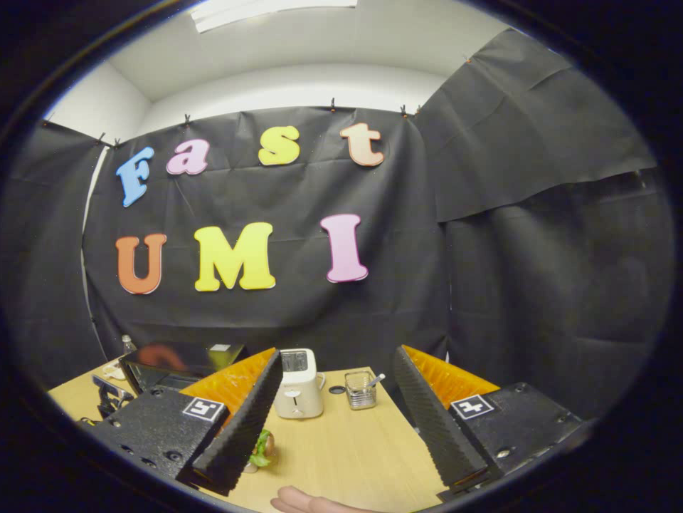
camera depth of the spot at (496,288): 67.3 cm
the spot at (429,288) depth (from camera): 99.1 cm
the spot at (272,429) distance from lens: 42.0 cm
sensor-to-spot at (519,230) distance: 55.6 cm
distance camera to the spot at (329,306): 93.3 cm
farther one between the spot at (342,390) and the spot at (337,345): the spot at (337,345)
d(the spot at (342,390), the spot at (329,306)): 39.5 cm
